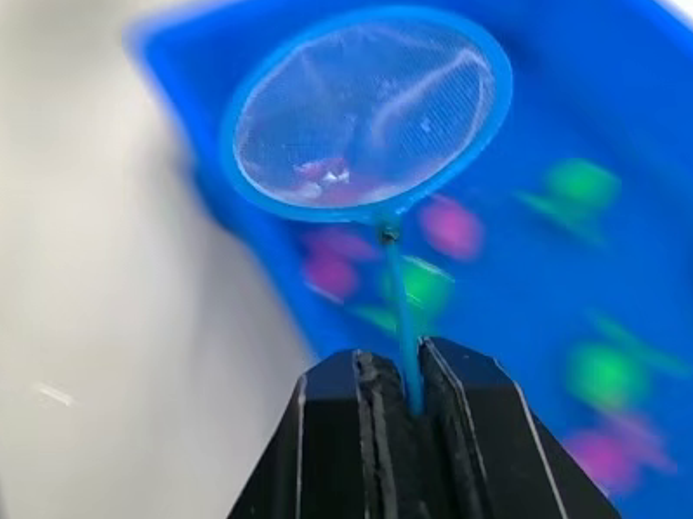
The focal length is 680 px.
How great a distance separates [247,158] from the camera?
175mm

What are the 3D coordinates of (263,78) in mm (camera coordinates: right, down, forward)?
(-23, -49, 188)

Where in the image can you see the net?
(365, 111)

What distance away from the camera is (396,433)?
7.1 cm

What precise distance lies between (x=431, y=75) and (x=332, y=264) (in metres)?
0.12

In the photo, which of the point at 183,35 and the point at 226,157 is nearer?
the point at 226,157

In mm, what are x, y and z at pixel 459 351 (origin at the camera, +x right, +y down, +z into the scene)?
(14, 12, 86)

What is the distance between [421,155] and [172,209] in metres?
0.19

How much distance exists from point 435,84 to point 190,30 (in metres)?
0.14

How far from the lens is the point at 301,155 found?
0.17 meters

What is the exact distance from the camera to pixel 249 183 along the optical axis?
0.565 feet

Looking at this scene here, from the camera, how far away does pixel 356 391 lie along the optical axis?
0.07 metres

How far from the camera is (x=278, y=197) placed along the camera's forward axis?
16.7cm

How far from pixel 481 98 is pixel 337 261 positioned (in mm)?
131

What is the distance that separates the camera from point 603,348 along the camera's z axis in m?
0.26

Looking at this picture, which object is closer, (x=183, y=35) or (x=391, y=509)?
(x=391, y=509)

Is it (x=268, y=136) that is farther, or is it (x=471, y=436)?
(x=268, y=136)

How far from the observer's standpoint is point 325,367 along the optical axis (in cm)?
8.2
